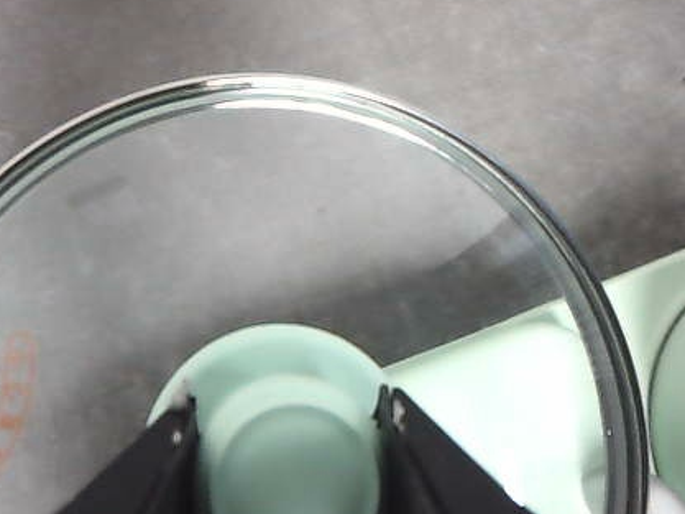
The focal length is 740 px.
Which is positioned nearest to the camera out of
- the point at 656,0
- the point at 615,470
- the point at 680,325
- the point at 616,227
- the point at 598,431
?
the point at 615,470

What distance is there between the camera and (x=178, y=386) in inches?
4.53

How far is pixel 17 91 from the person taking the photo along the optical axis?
369 mm

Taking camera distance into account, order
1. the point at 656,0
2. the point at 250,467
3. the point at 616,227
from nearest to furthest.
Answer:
the point at 250,467 → the point at 616,227 → the point at 656,0

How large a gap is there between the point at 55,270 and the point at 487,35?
0.26 meters

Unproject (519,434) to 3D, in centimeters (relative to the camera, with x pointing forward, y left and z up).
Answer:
(27.5, -6.3, -6.4)

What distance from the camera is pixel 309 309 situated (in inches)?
14.47

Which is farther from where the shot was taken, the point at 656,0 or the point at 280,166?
the point at 656,0

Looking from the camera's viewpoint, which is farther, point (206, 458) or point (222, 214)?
point (222, 214)

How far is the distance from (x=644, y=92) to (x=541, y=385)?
0.23 m

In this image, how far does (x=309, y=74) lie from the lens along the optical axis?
400 mm

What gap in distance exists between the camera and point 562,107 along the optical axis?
421 millimetres

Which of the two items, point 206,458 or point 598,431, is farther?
point 598,431

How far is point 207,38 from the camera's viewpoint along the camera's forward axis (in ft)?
1.29

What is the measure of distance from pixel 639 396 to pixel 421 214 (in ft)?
0.77

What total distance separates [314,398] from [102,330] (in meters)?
0.26

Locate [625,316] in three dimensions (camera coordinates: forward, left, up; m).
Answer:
(0.345, -0.125, -0.026)

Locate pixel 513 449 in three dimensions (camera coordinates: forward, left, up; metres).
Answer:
(0.274, -0.061, -0.069)

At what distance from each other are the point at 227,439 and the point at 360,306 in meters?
0.27

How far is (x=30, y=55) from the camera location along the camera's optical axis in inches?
14.72

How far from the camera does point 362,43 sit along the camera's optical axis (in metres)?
0.41

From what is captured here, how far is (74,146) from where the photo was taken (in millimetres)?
150
